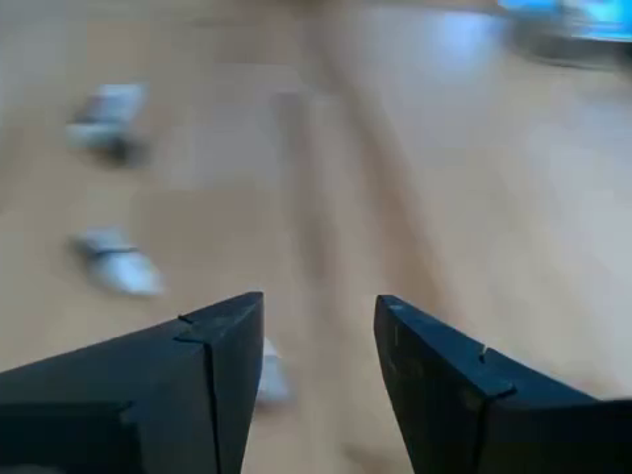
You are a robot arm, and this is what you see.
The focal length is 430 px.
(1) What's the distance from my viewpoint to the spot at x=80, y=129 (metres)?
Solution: 0.293 m.
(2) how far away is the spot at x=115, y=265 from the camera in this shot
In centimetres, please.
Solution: 23.0 cm.
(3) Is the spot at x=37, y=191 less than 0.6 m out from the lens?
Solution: Yes.
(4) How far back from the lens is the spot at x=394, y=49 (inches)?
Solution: 17.2 in.
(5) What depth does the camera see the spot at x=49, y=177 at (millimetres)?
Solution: 264 mm.
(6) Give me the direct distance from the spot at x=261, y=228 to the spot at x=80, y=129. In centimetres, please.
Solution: 15.2 cm.
